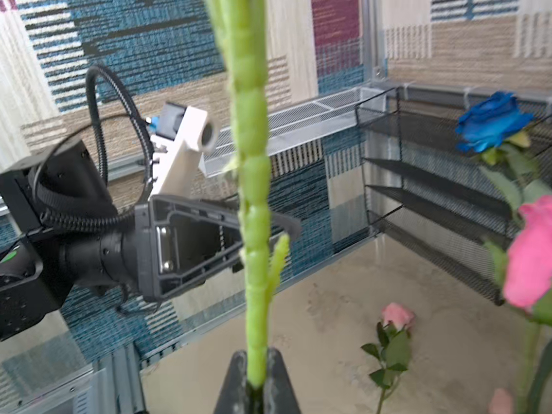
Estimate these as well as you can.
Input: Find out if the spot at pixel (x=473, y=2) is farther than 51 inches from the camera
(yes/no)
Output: No.
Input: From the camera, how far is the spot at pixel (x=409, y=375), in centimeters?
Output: Approximately 61.3 centimeters.
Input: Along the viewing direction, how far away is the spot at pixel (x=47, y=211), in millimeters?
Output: Approximately 252 millimeters.
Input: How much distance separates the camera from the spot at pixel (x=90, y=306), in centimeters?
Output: Approximately 69.1 centimeters.
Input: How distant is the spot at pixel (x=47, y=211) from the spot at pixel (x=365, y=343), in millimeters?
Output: Approximately 611 millimeters.
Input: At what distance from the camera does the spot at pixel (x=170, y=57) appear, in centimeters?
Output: Approximately 59.6 centimeters.
